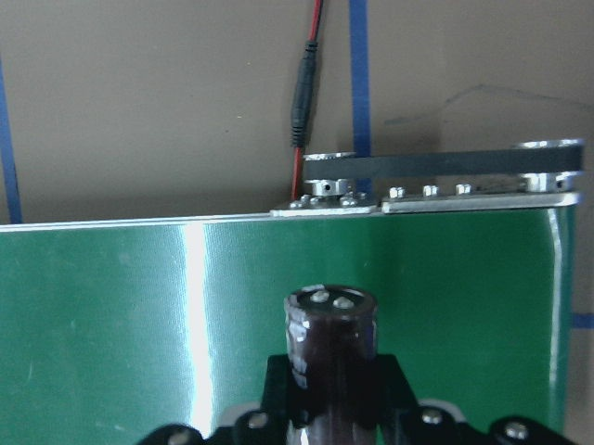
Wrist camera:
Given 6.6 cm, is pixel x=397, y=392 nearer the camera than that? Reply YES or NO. NO
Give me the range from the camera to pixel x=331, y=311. I'd say 13.4 cm.
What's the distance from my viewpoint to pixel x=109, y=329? It's roughly 22.3 cm from the lens.
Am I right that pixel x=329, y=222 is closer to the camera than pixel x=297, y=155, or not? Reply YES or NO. YES
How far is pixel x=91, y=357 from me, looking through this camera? It's roughly 22.7 cm from the lens.
